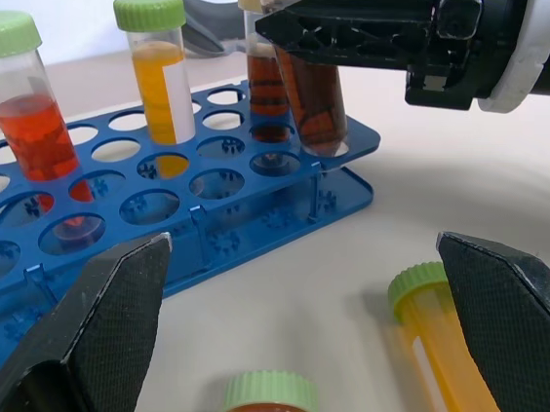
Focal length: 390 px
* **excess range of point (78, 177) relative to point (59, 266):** 5.0 cm
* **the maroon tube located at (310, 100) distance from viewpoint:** 19.6 cm
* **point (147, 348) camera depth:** 8.0 cm
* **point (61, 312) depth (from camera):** 6.2 cm
